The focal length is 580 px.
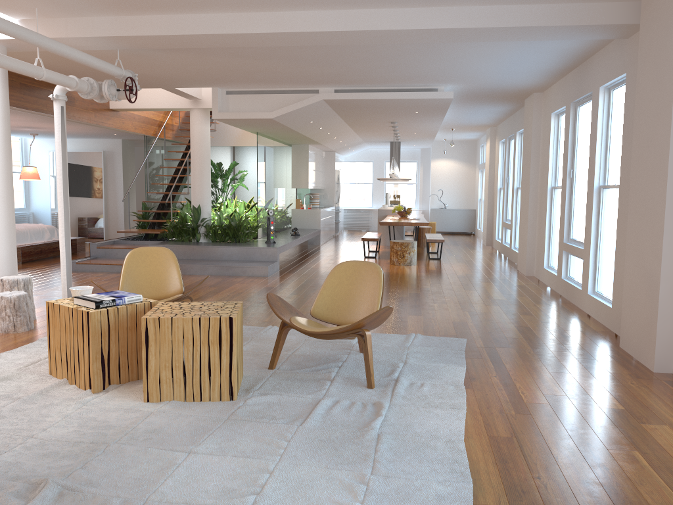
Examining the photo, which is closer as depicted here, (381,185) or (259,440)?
(259,440)

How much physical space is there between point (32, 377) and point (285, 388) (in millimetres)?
1702

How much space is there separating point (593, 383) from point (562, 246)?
11.9 ft

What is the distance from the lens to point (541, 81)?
7.63 m

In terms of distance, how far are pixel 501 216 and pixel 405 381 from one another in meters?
9.41

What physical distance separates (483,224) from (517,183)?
11.4 feet

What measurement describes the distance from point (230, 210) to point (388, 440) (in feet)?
26.9

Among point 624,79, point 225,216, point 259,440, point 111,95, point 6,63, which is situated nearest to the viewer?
point 259,440

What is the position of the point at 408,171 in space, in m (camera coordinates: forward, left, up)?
(18.05, -2.23, 2.51)

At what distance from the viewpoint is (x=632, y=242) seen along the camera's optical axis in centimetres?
461

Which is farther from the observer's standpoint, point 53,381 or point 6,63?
point 6,63

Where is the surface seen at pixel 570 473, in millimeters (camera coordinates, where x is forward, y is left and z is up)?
(2662, -1070, -1007)

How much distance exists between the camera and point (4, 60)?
4566mm

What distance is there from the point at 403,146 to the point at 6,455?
15.1 m

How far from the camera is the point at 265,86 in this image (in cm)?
822

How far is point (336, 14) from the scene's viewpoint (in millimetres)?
4985

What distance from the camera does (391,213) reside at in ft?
43.5

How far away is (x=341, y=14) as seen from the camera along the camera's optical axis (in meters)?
4.98

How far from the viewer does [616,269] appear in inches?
210

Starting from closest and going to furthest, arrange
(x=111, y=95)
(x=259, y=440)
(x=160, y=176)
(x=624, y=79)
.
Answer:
1. (x=259, y=440)
2. (x=624, y=79)
3. (x=111, y=95)
4. (x=160, y=176)

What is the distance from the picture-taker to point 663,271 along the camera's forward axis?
4080 millimetres

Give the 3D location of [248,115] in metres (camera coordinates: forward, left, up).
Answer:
(8.34, 1.26, 1.96)
